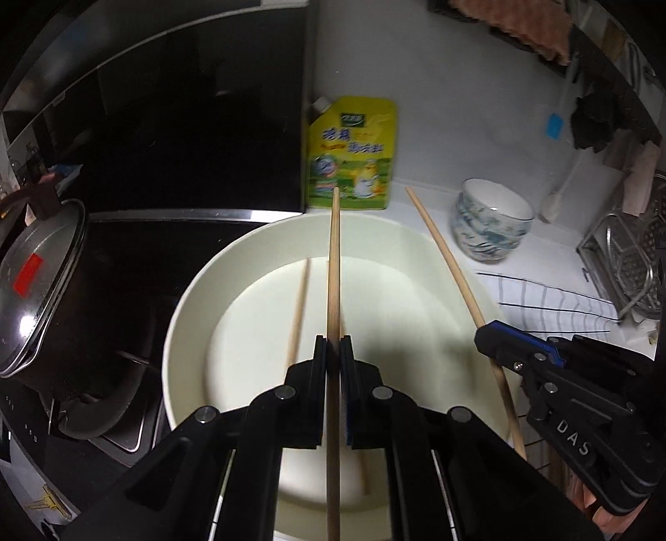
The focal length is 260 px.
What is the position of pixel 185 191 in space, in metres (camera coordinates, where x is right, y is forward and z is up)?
(-0.226, 0.327, 0.134)

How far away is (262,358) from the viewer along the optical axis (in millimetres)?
216

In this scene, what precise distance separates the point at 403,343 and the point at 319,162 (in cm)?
26.8

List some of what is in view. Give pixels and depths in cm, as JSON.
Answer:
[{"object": "yellow-green pouch", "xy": [352, 158], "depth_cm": 33.9}]

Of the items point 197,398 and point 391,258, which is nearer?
point 197,398

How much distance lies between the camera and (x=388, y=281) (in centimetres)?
28.0

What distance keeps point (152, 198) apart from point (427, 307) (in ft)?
1.449

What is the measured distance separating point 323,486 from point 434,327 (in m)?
0.188

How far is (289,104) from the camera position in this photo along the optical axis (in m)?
0.232

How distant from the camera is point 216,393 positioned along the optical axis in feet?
0.626

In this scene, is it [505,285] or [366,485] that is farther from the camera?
[505,285]

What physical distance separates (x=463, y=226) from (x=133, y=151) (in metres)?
0.502

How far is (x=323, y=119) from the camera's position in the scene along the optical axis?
0.985ft

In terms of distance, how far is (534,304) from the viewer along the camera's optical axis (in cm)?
29.5

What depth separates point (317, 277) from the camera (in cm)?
27.3

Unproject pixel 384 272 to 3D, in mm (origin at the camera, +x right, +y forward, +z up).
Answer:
(59, 285, 7)

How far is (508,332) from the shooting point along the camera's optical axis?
0.122 metres
